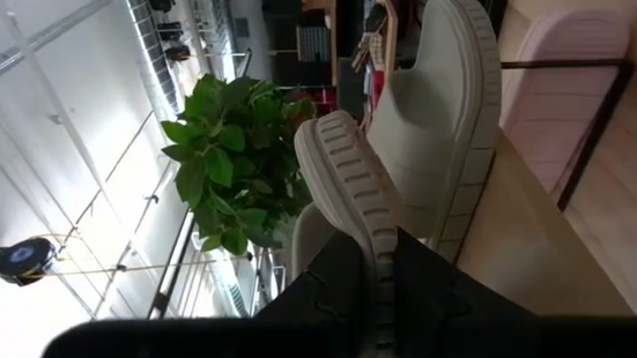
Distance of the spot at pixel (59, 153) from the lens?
295.3 centimeters
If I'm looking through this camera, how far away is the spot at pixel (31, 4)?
282.5 centimeters
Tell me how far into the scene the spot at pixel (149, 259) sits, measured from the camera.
392.3 centimeters
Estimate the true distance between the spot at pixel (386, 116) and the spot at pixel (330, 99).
446.2 centimeters
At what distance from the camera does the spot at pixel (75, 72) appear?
318.2 centimeters
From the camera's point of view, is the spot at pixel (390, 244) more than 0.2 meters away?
no
